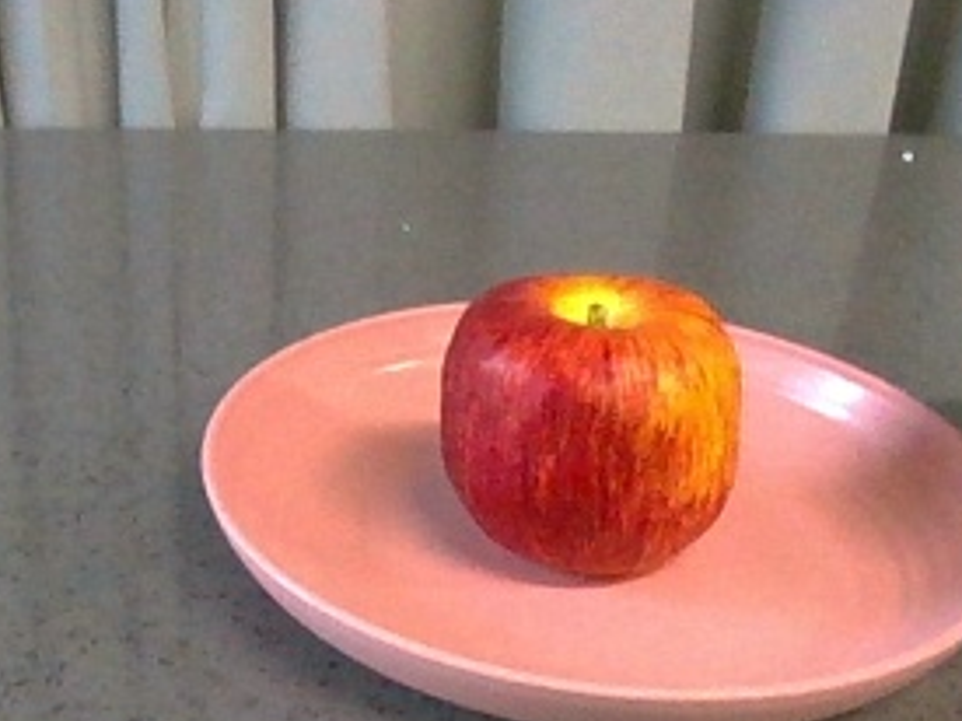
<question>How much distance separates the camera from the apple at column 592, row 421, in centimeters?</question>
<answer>29.5 cm</answer>
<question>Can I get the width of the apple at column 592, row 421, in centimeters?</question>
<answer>6.6 cm</answer>
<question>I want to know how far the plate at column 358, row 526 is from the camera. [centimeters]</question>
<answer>35.2 cm</answer>
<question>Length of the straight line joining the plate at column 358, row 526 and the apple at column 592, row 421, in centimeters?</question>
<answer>7.7 cm</answer>
